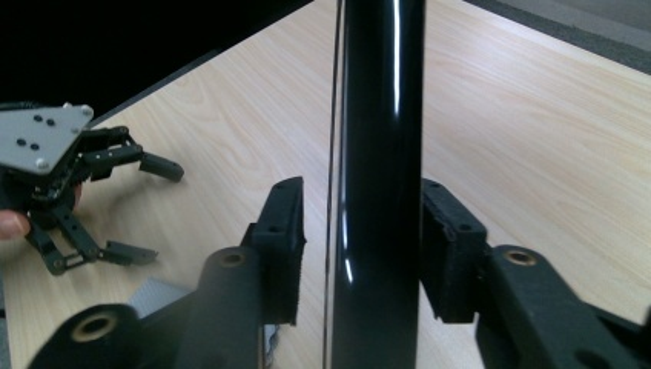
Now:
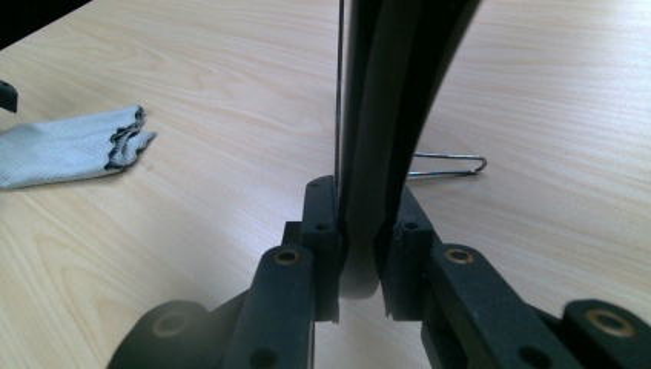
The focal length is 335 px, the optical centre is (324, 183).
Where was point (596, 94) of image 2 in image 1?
out of view
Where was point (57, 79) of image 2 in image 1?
[188, 191]
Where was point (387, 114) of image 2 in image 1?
on the gripper
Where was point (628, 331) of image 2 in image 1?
on the gripper
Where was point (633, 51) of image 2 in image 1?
out of view
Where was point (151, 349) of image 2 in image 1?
on the gripper
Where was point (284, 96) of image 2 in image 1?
out of view
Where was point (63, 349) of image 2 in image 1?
out of view
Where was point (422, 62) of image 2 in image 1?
on the gripper
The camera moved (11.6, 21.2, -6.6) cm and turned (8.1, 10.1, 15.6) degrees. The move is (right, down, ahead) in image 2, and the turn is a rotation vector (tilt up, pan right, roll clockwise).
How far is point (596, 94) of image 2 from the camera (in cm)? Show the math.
Same point in image 1: out of view, so can't triangulate
Depth ~ 21.3 cm
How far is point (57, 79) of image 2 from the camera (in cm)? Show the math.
Same point in image 1: (188, 191)
Lens distortion: small
With the camera's turn undone = (188, 191) rotated by (-8.1, -10.1, -15.6) degrees = (125, 291)
Disparity in y = 291 - 79 = 212 px
Pixels from centre = 291 - 183 = 108 px
Depth = (focal length * move down - pixels from centre * move ahead) / disparity = (335 * 21.2 - 108 * (-6.6)) / 212 = (7102 - (-712.8)) / 212 = 7814.8 / 212 = 36.9 cm
